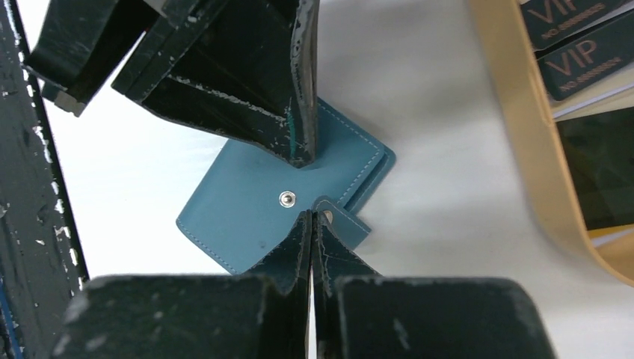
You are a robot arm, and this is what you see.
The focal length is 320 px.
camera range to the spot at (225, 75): 4.4 inches.
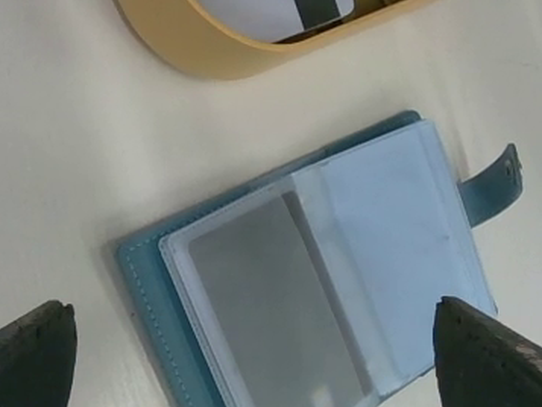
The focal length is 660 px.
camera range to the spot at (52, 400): 5.0 inches.
